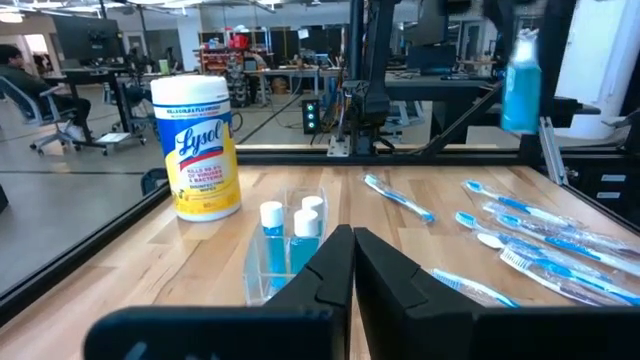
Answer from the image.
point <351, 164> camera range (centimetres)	73
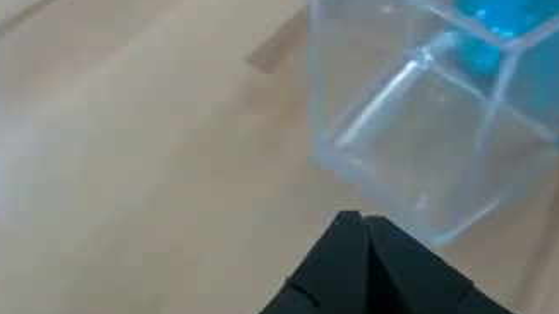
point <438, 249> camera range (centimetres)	21
